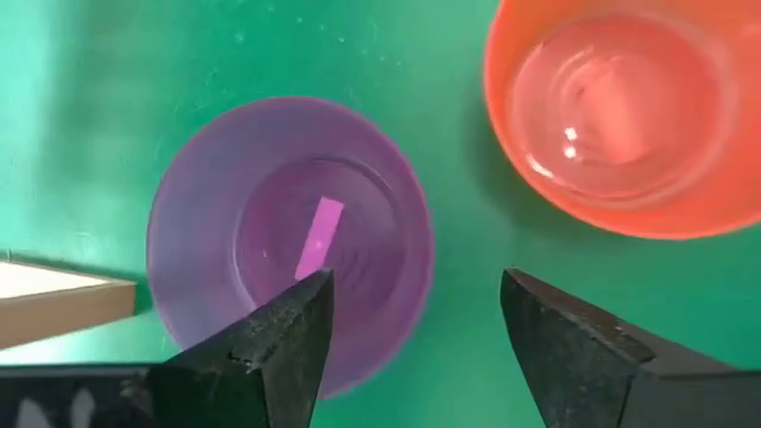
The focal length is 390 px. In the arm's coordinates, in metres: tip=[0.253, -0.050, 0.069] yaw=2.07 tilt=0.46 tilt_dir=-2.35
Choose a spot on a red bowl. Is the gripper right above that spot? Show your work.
Red bowl: at (626, 113)
Where the gripper would land: (428, 273)
Error right in the picture: about 0.087 m
Error up in the picture: about 0.070 m
Picture right, in the arm's axes = (cos(yaw), sin(yaw)) = (cos(2.07), sin(2.07)) = (-0.479, 0.878)
Picture up, in the arm's axes = (-sin(yaw), cos(yaw)) = (-0.878, -0.479)
Move = error right * picture right + error up * picture up = 0.087 * (-0.479, 0.878) + 0.070 * (-0.878, -0.479) = (-0.103, 0.043) m
New position = tip + move = (0.253, -0.050) + (-0.103, 0.043) = (0.150, -0.007) m
Distance to move = sqrt((-0.103)^2 + 0.043^2) = 0.112 m
Lined up (within 0.02 m)? 0.112 >= 0.02, so no
